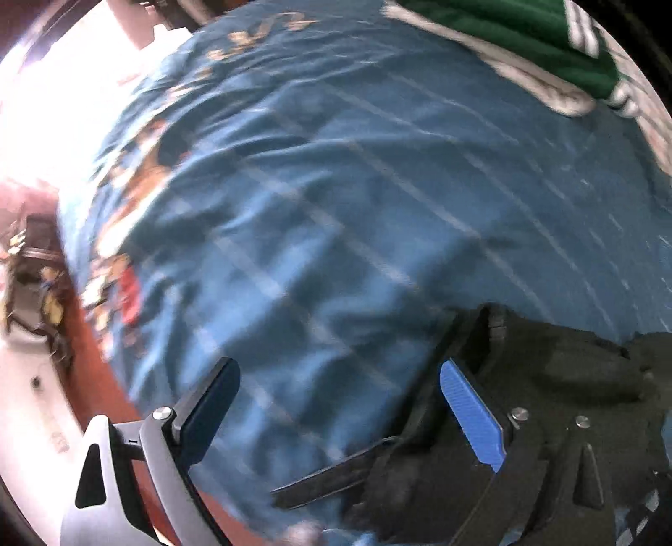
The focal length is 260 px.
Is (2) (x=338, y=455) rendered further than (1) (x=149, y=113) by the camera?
No

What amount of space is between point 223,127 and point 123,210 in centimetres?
17.3

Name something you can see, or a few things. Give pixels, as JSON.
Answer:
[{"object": "green garment", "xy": [525, 30]}]

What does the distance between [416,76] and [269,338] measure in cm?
33.8

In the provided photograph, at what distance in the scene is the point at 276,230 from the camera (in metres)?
0.213

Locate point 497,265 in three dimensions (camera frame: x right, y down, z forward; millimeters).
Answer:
(142, -17, 197)

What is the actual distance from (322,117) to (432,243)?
173 millimetres

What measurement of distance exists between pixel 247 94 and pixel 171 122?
121 millimetres

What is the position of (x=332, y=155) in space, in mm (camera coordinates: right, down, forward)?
(-5, -120, 219)

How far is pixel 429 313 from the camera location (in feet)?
0.644

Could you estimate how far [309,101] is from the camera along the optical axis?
9.26 inches

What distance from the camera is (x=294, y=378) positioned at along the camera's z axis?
7.68 inches

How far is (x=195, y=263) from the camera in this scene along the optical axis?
215 millimetres

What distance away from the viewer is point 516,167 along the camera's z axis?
0.205m

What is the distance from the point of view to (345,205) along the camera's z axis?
0.212 m

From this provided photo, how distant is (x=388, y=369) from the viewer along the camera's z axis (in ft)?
0.635
